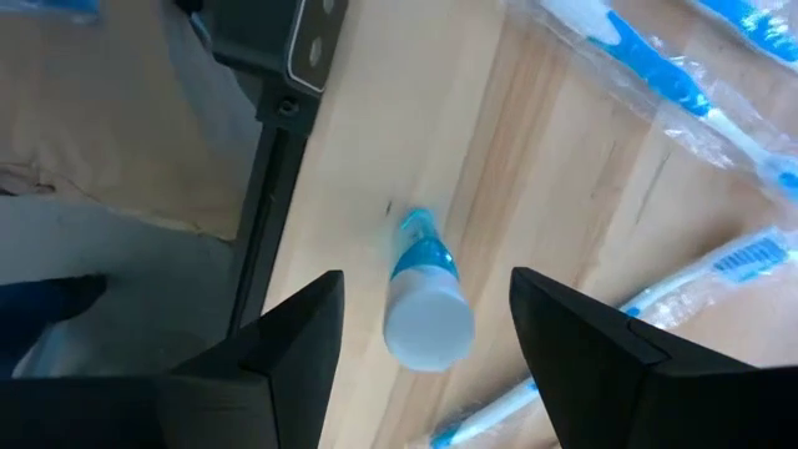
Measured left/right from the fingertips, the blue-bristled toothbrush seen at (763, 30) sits 13.2 centimeters right.
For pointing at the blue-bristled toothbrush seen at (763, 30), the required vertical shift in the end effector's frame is up.
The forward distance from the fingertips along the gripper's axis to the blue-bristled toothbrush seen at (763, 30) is 7.7 centimeters.
